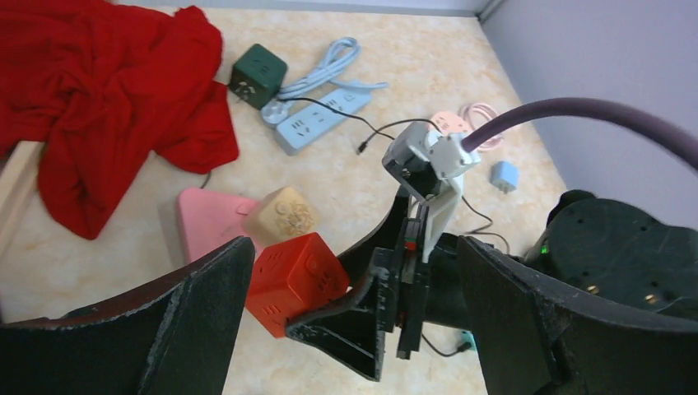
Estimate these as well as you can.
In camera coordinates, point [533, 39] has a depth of 80.1 centimetres.
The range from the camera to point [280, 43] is 57.3 centimetres.
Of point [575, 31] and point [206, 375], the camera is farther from point [575, 31].
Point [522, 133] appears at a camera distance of 75.2 centimetres.
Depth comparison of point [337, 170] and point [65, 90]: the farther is point [337, 170].
